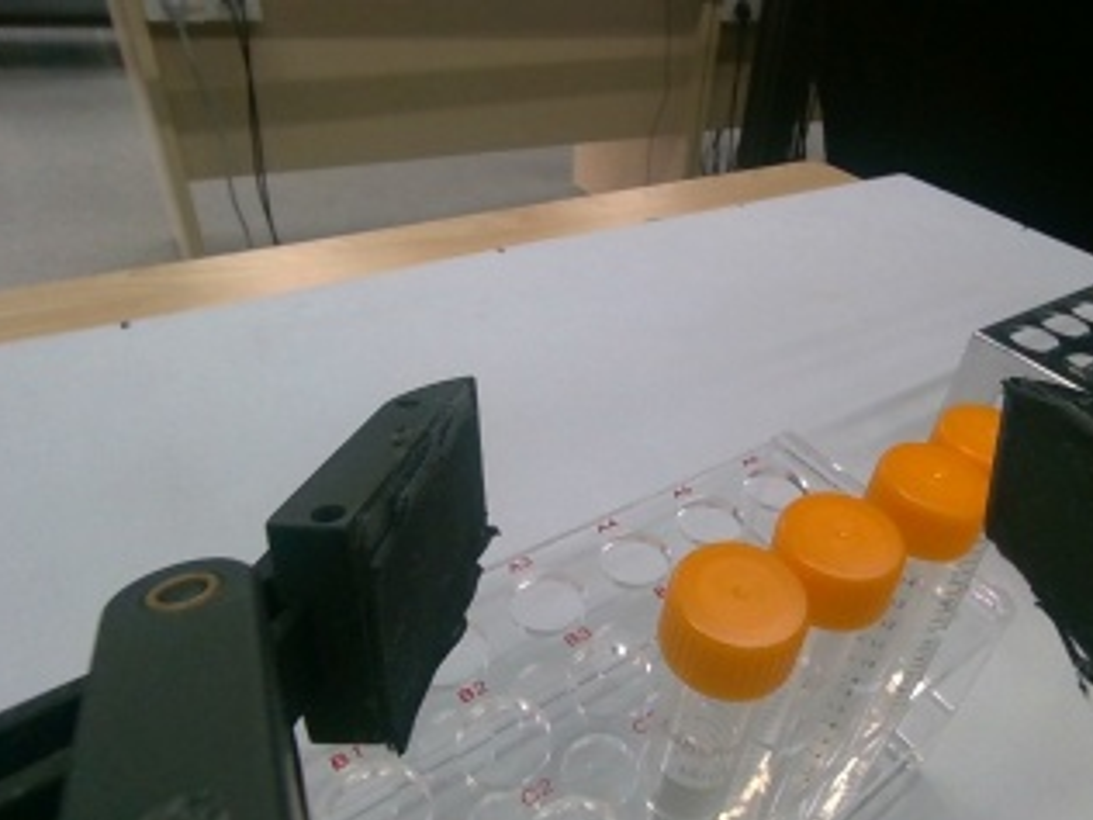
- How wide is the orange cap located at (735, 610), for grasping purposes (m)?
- I'd put it at 0.019 meters.
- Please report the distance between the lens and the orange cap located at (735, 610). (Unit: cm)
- It's 10.4 centimeters away.
